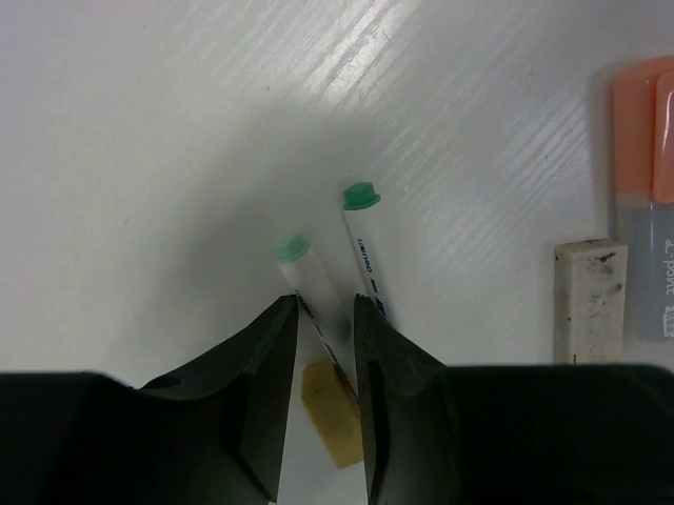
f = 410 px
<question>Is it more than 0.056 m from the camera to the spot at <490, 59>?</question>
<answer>Yes</answer>
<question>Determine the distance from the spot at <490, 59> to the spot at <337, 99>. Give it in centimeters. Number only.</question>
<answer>5.1</answer>
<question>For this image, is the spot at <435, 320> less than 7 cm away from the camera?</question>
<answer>No</answer>
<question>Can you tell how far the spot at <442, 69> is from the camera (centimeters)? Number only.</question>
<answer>13.2</answer>
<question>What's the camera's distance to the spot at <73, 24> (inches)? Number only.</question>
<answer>4.8</answer>
